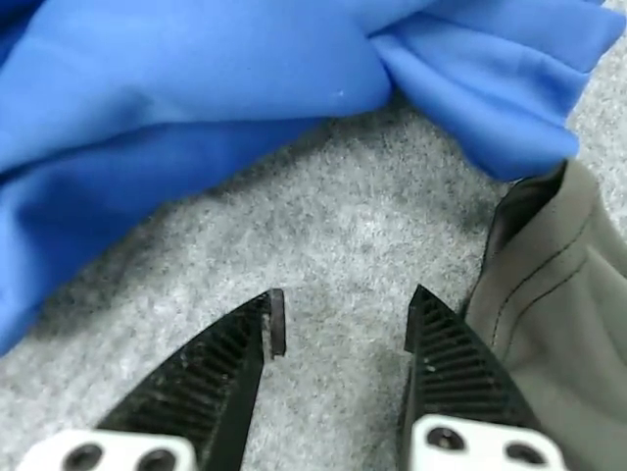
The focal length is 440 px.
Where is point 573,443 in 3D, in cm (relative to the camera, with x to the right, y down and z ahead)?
(9.0, 7.1, 14.7)

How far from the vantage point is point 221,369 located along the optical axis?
3.82 inches

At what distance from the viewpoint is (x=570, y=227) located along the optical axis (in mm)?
141

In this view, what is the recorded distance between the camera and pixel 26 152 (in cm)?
8.7

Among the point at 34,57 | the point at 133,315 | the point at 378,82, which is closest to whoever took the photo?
the point at 34,57

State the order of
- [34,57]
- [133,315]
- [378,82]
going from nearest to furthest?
[34,57] < [378,82] < [133,315]

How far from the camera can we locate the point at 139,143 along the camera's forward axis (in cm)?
9.8

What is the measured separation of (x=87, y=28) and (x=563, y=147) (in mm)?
118

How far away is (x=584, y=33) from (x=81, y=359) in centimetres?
16.5

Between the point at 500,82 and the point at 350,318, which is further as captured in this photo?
the point at 350,318

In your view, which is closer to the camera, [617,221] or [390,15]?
[390,15]

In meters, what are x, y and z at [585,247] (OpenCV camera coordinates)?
(0.092, 0.006, 0.145)

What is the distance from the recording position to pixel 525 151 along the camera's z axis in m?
0.12

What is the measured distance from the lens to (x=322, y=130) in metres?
0.15

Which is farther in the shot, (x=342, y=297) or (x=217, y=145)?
(x=342, y=297)

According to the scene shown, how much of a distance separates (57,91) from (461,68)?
0.09 metres

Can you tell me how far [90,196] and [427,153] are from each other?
110 millimetres

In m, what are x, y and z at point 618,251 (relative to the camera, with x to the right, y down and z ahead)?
(0.106, 0.007, 0.149)

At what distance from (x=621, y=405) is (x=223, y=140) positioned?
156 mm

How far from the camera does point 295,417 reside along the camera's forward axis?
5.71 inches

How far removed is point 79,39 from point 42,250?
4.7cm

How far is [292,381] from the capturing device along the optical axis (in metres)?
0.14

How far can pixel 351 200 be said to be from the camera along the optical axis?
0.15 meters
